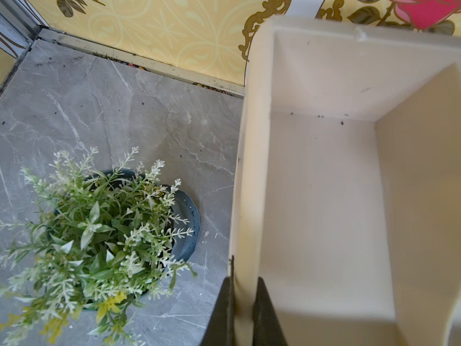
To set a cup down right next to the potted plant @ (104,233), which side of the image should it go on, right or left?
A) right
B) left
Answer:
B)
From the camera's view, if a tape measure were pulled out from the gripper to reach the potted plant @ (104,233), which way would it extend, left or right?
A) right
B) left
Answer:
B)
